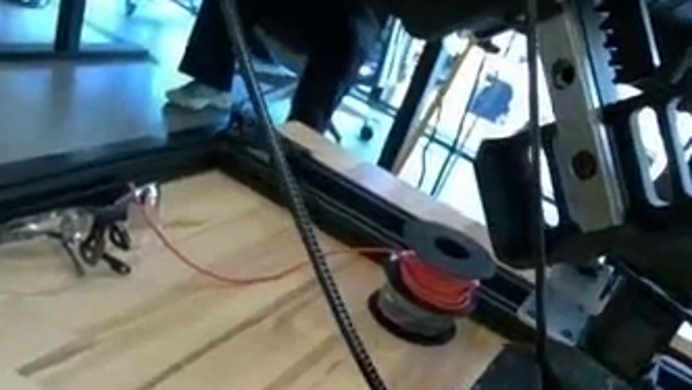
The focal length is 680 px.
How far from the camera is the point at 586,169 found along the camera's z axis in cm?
15.7

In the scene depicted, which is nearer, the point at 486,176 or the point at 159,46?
the point at 486,176

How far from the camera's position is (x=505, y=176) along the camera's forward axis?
0.585 ft

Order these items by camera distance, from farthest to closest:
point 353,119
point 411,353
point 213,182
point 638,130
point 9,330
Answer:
point 353,119, point 213,182, point 411,353, point 9,330, point 638,130

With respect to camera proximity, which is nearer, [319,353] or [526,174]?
[526,174]

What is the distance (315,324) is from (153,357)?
0.11m

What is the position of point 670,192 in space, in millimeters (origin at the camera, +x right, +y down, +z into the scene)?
(75, -1, 148)

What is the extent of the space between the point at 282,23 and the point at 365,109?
27.44 inches

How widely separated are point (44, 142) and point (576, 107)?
2416mm

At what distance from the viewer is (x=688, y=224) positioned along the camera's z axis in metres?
0.14

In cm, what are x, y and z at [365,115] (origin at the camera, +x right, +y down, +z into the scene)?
(9.9, -34.3, 303.7)

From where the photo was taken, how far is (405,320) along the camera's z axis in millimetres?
458

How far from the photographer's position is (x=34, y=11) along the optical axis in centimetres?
338.5

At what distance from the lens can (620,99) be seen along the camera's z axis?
0.16 m

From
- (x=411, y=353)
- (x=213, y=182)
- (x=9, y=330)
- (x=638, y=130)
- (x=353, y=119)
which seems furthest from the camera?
(x=353, y=119)

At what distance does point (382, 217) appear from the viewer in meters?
0.58

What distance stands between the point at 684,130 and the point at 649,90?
0.49 inches

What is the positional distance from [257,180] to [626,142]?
448mm

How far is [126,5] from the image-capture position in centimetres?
375.4

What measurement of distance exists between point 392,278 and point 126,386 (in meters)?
0.19

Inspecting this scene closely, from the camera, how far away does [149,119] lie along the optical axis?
109.08 inches

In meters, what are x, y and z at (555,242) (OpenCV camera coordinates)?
(0.052, 0.012, 0.162)

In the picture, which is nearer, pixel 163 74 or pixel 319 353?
pixel 319 353
